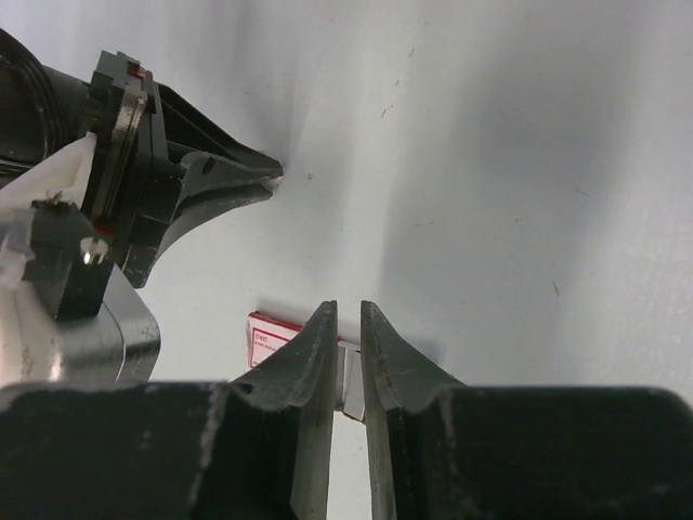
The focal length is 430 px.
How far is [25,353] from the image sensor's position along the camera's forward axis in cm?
8.7

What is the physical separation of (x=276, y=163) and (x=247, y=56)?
0.271 ft

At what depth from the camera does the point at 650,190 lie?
0.516 feet

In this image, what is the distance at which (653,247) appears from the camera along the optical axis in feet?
0.516

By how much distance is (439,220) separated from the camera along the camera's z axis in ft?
0.673

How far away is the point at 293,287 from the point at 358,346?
0.185 feet

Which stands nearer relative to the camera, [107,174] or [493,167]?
[107,174]

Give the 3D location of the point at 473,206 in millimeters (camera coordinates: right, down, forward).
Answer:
(56, -26, 195)

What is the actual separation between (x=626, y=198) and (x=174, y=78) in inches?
12.35

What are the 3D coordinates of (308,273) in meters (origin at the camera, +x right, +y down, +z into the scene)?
(-0.026, 0.006, 0.253)

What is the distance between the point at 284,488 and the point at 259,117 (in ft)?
0.821

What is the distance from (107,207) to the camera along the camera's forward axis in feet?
0.507

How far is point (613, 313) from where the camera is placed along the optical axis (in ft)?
0.544

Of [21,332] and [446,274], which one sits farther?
[446,274]

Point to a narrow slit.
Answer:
(341, 379)

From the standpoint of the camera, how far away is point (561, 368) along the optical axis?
0.177 m

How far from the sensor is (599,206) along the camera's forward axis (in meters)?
0.166

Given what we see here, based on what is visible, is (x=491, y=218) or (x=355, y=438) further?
(x=355, y=438)
